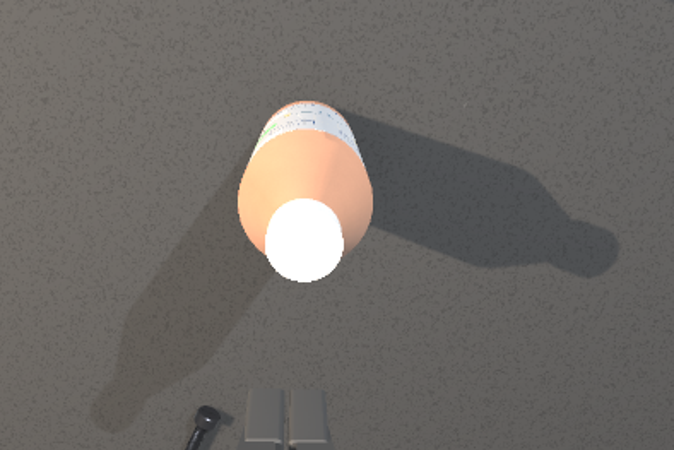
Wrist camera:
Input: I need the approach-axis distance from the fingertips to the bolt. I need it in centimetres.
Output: 28.1
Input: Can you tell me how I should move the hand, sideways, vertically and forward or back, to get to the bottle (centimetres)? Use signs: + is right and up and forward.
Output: 0.6, 1.4, 14.3
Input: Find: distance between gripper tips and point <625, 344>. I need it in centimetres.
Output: 41.6
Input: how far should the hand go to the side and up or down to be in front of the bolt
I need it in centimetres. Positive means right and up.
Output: -6.8, -21.7
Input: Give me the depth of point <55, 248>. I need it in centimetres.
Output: 46.4
